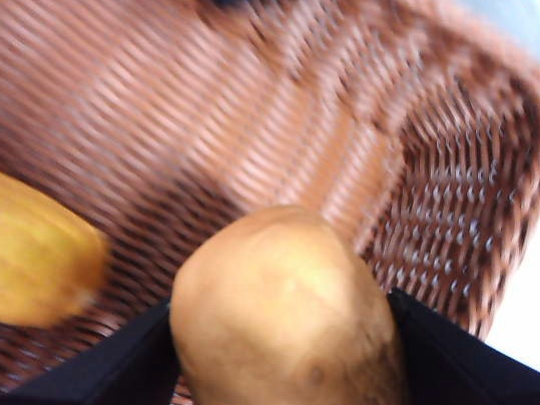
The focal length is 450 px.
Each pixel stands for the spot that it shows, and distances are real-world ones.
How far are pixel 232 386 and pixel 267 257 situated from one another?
27 millimetres

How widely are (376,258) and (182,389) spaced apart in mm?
112

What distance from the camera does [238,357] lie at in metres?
0.091

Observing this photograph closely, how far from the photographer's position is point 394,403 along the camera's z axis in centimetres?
9.9

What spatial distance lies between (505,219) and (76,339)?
0.200 metres

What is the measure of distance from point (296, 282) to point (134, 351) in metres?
0.037

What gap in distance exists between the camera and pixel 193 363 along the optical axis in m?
0.097

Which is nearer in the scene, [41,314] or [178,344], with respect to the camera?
[178,344]

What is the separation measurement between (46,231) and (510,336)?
0.977ft

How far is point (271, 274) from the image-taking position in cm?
9.3

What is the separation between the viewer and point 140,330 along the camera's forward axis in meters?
0.105

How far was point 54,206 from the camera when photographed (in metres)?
0.193

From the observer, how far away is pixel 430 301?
0.204 m

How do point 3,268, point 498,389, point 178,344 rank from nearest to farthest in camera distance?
point 498,389 < point 178,344 < point 3,268

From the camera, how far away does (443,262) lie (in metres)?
0.208

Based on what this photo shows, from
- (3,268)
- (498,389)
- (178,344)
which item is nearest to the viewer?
(498,389)

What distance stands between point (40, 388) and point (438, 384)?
0.256ft

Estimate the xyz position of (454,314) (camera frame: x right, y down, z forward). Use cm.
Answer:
(7.9, 4.8, 19.3)

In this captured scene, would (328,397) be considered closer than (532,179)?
Yes

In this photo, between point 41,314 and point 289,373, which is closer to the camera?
point 289,373

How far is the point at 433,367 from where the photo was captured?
0.099 meters

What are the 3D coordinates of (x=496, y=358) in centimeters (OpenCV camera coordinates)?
(4.5, 3.1, 8.8)

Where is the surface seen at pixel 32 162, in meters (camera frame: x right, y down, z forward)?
(-0.104, -0.017, 0.205)
